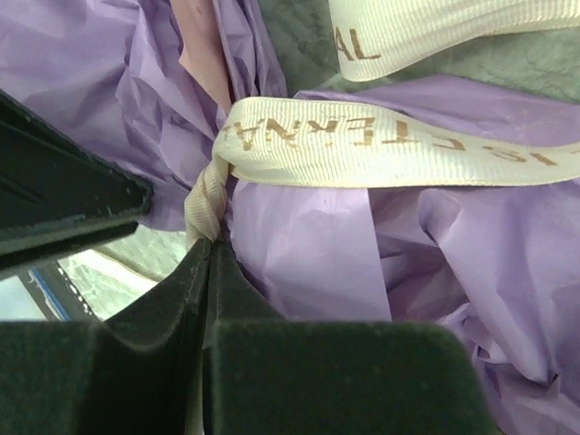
the cream ribbon at (413, 7) distance along gripper axis ... 0.016 m.
the cream ribbon at (413, 7) left-right offset ... Right 0.049 m.
